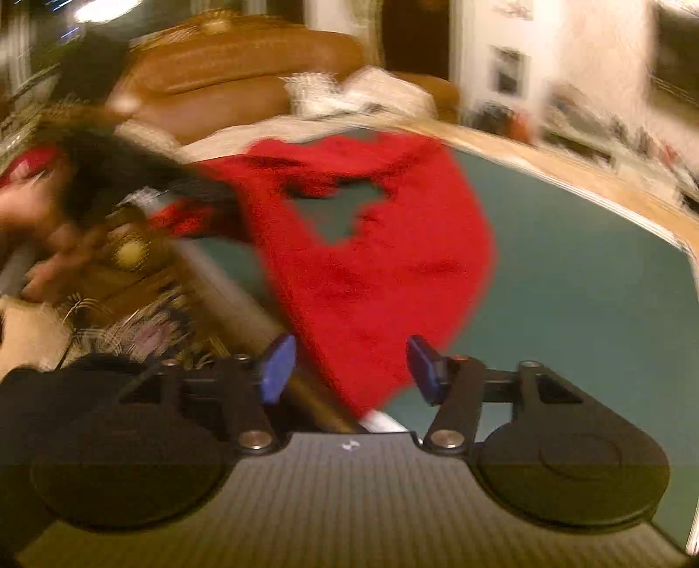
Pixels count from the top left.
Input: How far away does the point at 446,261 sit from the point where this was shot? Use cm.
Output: Around 35.6 cm
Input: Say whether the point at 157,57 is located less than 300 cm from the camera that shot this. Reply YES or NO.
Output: YES
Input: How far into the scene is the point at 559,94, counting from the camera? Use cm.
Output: Around 163.6 cm
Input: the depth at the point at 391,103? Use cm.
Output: Around 134.8 cm
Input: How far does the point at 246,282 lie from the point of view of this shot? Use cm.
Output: Around 35.1 cm
